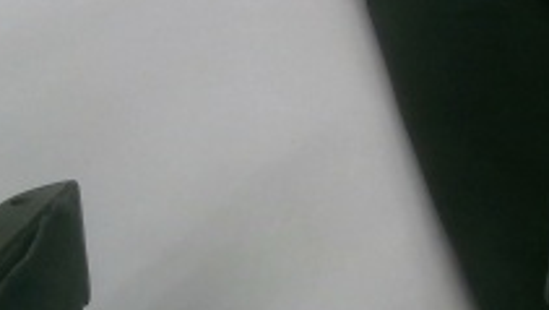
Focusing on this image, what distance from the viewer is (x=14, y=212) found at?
82 millimetres

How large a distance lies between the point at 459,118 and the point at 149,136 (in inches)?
4.15

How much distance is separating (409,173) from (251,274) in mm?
65

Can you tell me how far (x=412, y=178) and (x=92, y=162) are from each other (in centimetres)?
10.0

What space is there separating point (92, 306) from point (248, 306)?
1.61 inches

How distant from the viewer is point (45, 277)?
0.264ft

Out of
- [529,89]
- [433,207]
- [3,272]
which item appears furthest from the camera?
[529,89]

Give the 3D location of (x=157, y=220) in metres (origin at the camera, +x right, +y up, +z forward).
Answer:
(-0.033, -0.018, 0.159)

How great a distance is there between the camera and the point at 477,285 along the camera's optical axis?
0.548ft

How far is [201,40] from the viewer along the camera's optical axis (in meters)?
0.196

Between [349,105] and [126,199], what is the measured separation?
0.270 ft

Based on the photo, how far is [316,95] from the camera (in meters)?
0.194

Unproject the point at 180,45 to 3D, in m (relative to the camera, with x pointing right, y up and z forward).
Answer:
(-0.032, 0.037, 0.193)

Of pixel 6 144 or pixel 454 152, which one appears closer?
pixel 6 144

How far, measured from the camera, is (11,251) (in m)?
0.072

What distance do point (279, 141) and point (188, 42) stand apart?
0.048m

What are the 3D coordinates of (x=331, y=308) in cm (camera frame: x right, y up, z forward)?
(1.6, -4.3, 15.6)

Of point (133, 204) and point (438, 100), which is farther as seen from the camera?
point (438, 100)

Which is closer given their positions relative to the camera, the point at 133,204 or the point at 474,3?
the point at 133,204

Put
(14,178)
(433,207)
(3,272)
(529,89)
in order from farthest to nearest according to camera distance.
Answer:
1. (529,89)
2. (433,207)
3. (14,178)
4. (3,272)

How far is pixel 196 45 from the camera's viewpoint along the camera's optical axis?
7.65 inches

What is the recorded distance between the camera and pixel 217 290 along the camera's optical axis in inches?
5.99

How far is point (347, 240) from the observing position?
0.168 m
